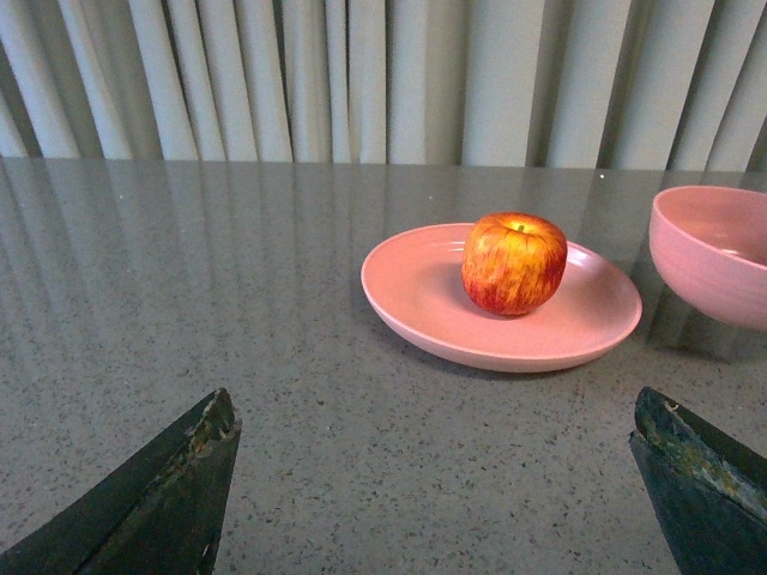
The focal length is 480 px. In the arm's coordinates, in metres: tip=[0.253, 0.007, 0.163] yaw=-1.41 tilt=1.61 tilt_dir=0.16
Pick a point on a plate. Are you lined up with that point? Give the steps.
Plate: pixel (411, 272)
Spot straight below the gripper: below the image
Offset right in the image ≈ 0.018 m
Offset up in the image ≈ 0.269 m
Image right, in the arm's axes = (cos(yaw), sin(yaw)) = (cos(-1.41), sin(-1.41)) = (0.160, -0.987)
Image up, in the arm's axes = (-sin(yaw), cos(yaw)) = (0.987, 0.160)
Move = offset right × image right + offset up × image up = 0.018 × (0.160, -0.987) + 0.269 × (0.987, 0.160) = (0.268, 0.025) m
New position = tip + move = (0.253, 0.007) + (0.268, 0.025) = (0.521, 0.032) m
Length of the move = √(0.268² + 0.025²) = 0.269 m
Lined up (within 0.02 m)? 0.269 ≥ 0.02, so no
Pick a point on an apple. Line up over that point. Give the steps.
Apple: pixel (515, 250)
Spot straight below the gripper: below the image
Offset right in the image ≈ 0.077 m
Offset up in the image ≈ 0.197 m
Image right, in the arm's axes = (cos(yaw), sin(yaw)) = (cos(-1.41), sin(-1.41)) = (0.160, -0.987)
Image up, in the arm's axes = (-sin(yaw), cos(yaw)) = (0.987, 0.160)
Move = offset right × image right + offset up × image up = 0.077 × (0.160, -0.987) + 0.197 × (0.987, 0.160) = (0.207, -0.044) m
New position = tip + move = (0.253, 0.007) + (0.207, -0.044) = (0.460, -0.037) m
Length of the move = √(0.207² + (-0.044)²) = 0.212 m
Lined up already (within 0.02 m)? 0.212 ≥ 0.02, so no
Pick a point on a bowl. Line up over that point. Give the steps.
Bowl: pixel (707, 228)
Spot straight below the gripper: below the image
Offset right in the image ≈ 0.248 m
Offset up in the image ≈ 0.272 m
Image right, in the arm's axes = (cos(yaw), sin(yaw)) = (cos(-1.41), sin(-1.41)) = (0.160, -0.987)
Image up, in the arm's axes = (-sin(yaw), cos(yaw)) = (0.987, 0.160)
Move = offset right × image right + offset up × image up = 0.248 × (0.160, -0.987) + 0.272 × (0.987, 0.160) = (0.308, -0.201) m
New position = tip + move = (0.253, 0.007) + (0.308, -0.201) = (0.561, -0.194) m
Length of the move = √(0.308² + (-0.201)²) = 0.368 m
Lined up already (within 0.02 m)? 0.368 ≥ 0.02, so no
